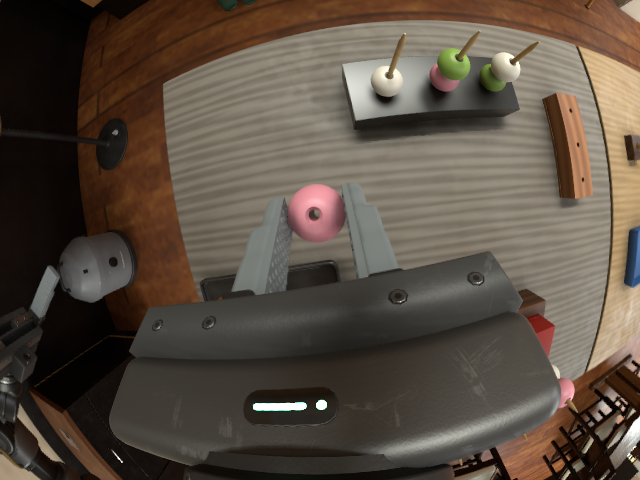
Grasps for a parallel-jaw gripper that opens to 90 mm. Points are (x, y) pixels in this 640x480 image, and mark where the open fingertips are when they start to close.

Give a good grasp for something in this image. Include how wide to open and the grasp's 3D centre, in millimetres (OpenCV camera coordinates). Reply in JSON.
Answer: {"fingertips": [[506, 47], [531, 69]], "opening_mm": 32, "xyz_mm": [186, -169, 149]}

